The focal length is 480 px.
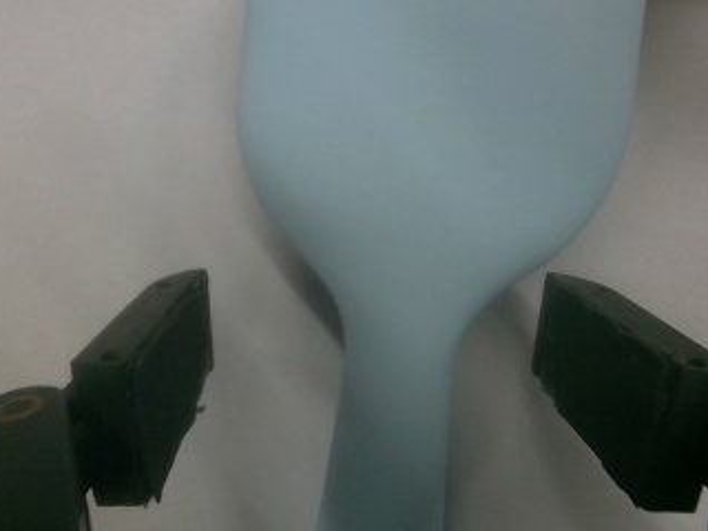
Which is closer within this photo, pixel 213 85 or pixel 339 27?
pixel 339 27

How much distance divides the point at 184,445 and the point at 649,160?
5.18 inches

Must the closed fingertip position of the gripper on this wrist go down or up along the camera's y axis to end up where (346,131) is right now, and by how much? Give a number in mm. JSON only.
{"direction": "up", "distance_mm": 31}

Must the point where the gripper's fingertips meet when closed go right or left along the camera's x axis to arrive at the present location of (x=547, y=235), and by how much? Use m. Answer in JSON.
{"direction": "right", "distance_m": 0.030}

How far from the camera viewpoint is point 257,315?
0.12 m

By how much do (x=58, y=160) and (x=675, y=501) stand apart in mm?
149

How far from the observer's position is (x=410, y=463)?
0.272ft

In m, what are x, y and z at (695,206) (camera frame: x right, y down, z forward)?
(0.079, -0.014, 0.115)

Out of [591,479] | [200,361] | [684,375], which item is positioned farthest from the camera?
[591,479]

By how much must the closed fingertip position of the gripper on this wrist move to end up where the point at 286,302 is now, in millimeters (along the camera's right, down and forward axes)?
(-20, 0, 6)

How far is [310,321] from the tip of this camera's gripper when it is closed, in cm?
1.5

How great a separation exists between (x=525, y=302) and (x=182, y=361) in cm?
7.9

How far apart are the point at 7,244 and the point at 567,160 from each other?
13.5 centimetres

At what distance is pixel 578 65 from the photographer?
8.0 centimetres

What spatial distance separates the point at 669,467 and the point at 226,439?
9.0 cm

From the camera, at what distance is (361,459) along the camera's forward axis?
3.21 inches

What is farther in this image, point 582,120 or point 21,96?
point 21,96

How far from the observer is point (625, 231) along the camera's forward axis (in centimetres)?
11.5

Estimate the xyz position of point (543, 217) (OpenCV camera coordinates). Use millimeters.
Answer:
(31, -8, 82)

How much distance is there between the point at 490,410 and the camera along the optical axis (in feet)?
0.37

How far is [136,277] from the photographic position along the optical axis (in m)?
0.12

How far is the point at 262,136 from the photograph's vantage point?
3.19 inches

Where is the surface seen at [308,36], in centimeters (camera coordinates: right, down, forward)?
(-0.8, -3.8, 8.0)

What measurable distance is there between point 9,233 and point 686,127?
0.17m

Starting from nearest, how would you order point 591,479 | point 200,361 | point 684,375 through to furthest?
point 684,375 → point 200,361 → point 591,479

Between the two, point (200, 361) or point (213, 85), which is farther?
point (213, 85)

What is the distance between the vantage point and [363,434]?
0.270ft
